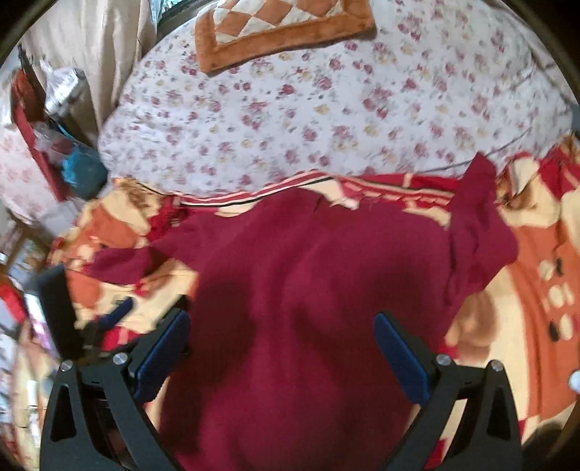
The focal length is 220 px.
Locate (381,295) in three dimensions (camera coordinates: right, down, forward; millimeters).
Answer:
(116, 55, 232)

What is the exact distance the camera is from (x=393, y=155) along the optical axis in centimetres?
35.5

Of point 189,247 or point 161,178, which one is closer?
point 189,247

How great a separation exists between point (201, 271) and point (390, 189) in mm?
359

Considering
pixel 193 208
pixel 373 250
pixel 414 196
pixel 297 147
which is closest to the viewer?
pixel 373 250

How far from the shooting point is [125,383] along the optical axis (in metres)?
0.05

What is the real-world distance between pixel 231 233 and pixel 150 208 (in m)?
0.31

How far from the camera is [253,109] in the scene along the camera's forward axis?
1.324 ft

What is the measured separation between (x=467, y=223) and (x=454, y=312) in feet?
0.53

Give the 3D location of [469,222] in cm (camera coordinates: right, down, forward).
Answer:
(28.1, -3.7, 24.0)

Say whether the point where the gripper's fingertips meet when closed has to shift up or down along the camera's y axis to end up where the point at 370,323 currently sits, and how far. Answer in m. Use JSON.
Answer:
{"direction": "down", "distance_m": 0.045}

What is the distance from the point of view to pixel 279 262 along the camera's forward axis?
302 millimetres

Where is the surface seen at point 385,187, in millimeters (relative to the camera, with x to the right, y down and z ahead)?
(194, -110, 365)

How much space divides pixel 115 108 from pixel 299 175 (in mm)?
807

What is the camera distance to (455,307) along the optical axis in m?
0.17

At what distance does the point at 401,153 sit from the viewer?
1.139ft

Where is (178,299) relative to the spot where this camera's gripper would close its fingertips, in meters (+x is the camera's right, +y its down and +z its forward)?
(-0.098, 0.013, 0.063)

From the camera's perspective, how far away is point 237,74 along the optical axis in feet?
1.23

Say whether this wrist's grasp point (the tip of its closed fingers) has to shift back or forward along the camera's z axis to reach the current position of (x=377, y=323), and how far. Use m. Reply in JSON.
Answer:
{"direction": "back", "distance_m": 0.026}

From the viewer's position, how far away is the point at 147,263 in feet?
1.28

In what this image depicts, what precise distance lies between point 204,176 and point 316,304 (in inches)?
16.15

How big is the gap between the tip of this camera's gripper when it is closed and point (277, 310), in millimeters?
131

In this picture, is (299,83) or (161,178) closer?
(299,83)

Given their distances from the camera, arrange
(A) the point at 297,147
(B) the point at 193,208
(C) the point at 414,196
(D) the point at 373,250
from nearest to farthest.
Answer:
(D) the point at 373,250, (C) the point at 414,196, (A) the point at 297,147, (B) the point at 193,208

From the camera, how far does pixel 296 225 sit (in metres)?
0.37

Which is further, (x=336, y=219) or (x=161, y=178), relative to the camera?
(x=161, y=178)

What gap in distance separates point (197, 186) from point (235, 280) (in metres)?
0.32
